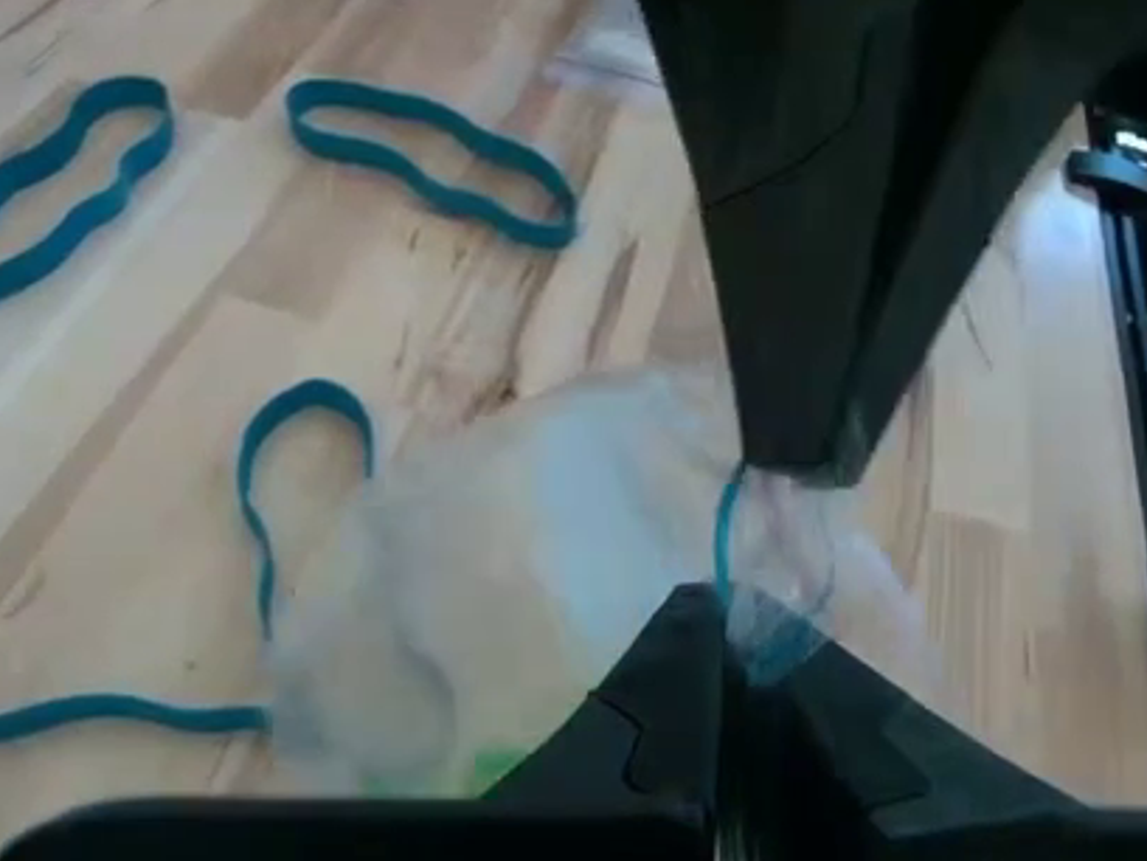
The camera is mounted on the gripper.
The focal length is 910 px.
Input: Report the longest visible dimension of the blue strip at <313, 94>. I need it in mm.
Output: around 162 millimeters
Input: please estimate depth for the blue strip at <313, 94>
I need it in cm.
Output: around 45.5 centimeters
